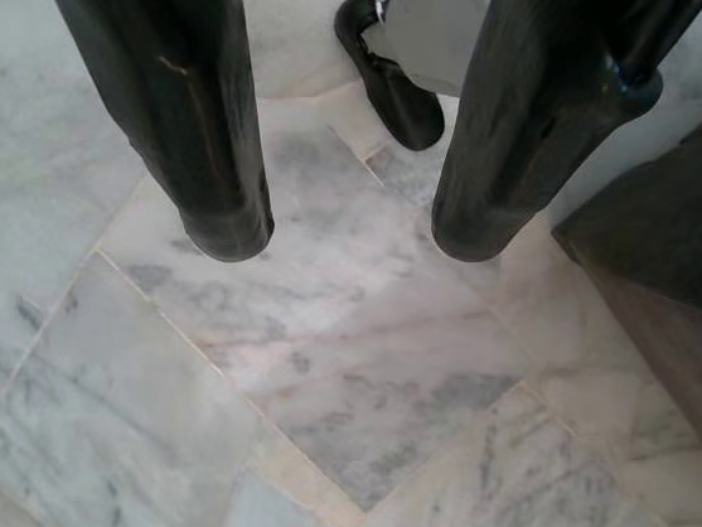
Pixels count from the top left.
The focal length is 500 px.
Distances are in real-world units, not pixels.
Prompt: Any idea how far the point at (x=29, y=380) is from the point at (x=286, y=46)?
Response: 53.2 centimetres

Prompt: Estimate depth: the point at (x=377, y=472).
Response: 66.8 centimetres

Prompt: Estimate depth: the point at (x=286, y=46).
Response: 59.5 centimetres

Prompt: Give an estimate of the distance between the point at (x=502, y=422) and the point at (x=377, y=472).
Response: 18.2 centimetres

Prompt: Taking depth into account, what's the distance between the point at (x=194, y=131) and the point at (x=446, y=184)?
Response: 4.5 centimetres

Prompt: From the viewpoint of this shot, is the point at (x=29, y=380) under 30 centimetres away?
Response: no

